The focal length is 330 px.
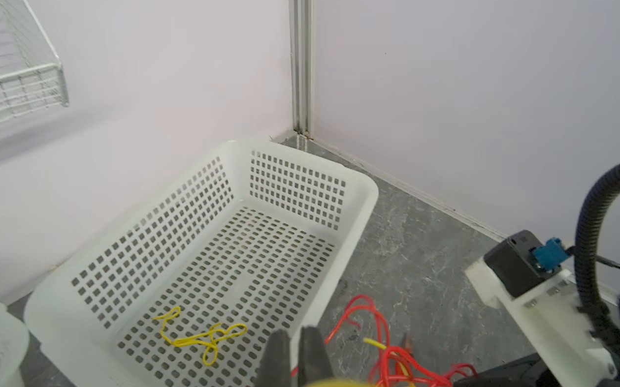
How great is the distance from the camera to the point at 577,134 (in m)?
0.451

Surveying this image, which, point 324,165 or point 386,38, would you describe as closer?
point 324,165

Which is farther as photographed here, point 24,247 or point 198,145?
point 198,145

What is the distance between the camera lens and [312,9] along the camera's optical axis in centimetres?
61.5

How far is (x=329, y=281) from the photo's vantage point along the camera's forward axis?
1.117 ft

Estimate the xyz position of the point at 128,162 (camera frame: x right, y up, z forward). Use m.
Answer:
(-0.296, 0.048, 0.516)

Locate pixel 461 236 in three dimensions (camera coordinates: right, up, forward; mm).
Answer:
(226, -57, 527)

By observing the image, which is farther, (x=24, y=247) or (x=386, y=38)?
(x=386, y=38)

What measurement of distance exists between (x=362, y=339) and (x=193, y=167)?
12.12 inches

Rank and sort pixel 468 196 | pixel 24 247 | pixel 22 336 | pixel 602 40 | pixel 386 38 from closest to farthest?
pixel 22 336 → pixel 602 40 → pixel 24 247 → pixel 386 38 → pixel 468 196

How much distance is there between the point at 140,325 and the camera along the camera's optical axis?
0.407 m

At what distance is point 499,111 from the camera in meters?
0.497

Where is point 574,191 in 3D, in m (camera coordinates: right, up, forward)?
(0.364, 0.006, 0.487)

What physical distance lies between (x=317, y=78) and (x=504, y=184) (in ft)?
1.280

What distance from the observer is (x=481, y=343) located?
41.4 cm

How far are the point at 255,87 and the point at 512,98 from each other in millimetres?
435

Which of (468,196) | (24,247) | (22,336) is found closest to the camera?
(22,336)

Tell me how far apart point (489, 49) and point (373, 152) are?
0.277m

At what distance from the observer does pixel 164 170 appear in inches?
22.54

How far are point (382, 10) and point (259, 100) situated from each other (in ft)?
0.924

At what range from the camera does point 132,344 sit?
1.280 feet

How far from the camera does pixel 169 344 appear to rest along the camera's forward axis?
0.397 m

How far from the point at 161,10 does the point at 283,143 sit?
1.160ft
